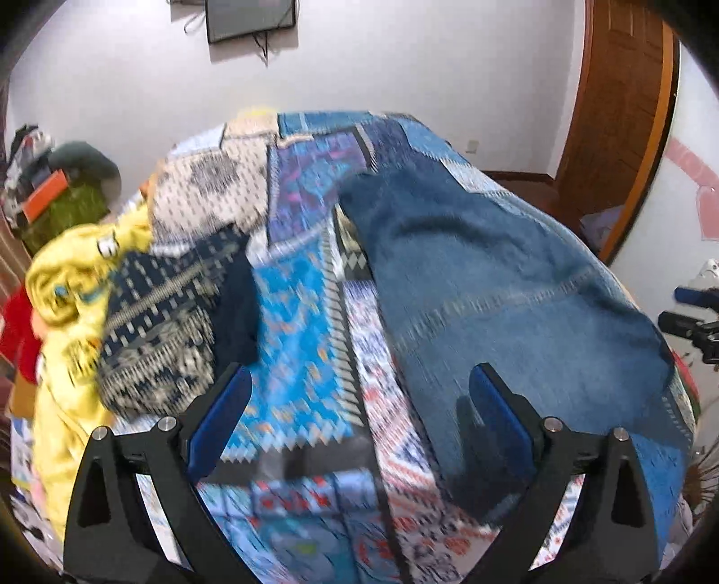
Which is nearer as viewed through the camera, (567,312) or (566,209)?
(567,312)

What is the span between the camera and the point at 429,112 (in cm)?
125.5

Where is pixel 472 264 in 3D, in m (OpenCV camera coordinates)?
(0.088, -0.020, 0.203)

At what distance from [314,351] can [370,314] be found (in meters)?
0.06

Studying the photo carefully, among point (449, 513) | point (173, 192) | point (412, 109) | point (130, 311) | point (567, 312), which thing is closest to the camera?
point (449, 513)

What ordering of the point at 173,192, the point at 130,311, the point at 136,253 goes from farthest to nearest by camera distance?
the point at 173,192 → the point at 136,253 → the point at 130,311

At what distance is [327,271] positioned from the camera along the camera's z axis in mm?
273

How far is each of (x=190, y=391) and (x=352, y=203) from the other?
252 millimetres

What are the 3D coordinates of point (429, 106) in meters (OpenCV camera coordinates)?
(0.375, -0.999, 1.228)

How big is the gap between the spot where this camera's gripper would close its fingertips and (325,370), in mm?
95

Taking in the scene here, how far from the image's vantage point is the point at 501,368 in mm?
139

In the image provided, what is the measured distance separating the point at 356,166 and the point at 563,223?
61.87 inches

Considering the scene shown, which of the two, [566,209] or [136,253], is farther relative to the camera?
[566,209]

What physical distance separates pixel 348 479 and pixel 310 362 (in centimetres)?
10.1

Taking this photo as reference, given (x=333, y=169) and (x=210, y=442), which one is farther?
(x=333, y=169)

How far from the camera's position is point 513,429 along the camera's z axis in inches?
2.72

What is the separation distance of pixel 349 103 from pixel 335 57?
0.865 feet

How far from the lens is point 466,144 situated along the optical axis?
1.45m

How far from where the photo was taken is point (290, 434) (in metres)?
0.18

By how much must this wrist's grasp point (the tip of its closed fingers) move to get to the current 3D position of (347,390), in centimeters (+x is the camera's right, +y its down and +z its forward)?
(-1.0, 4.3, 7.4)

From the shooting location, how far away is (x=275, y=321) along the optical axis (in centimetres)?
25.5

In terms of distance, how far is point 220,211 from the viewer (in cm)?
43.2

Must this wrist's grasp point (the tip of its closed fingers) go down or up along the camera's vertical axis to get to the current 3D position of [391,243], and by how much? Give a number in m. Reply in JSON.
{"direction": "up", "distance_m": 0.074}

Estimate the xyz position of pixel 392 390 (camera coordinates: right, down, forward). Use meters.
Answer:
(0.025, 0.078, 0.206)

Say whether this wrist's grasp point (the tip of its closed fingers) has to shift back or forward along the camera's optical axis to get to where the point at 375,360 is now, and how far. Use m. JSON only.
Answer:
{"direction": "forward", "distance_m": 0.091}

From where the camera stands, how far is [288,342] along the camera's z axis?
0.773 feet

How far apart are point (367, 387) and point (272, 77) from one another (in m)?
1.36
